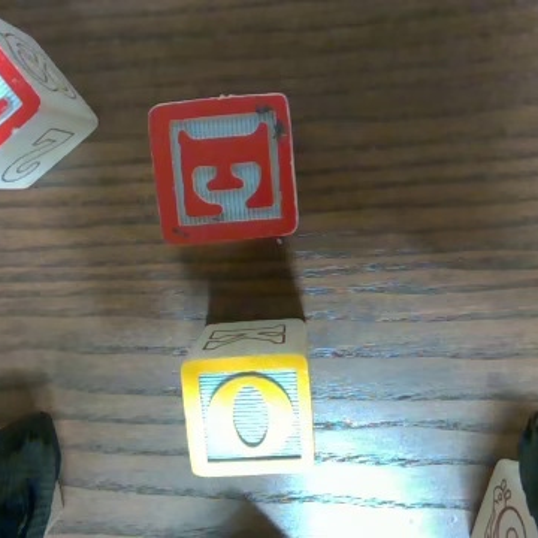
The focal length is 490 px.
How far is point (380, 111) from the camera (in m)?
0.129
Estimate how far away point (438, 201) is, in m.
0.132
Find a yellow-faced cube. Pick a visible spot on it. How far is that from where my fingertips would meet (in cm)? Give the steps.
Where the fingertips would meet: pixel (277, 442), depth ≈ 9.5 cm
Yellow-faced cube: pixel (247, 404), depth ≈ 10.9 cm
Ahead = object depth - fingertip depth = 10.9 - 9.5 = 1.4 cm
Right of the fingertips ≈ -0.7 cm
Down from the fingertips ≈ -0.4 cm
Distance = sqrt(ahead^2 + right^2 + down^2) = sqrt(1.4^2 + (-0.7)^2 + (-0.4)^2) = 1.6 cm
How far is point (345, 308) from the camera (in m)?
0.138
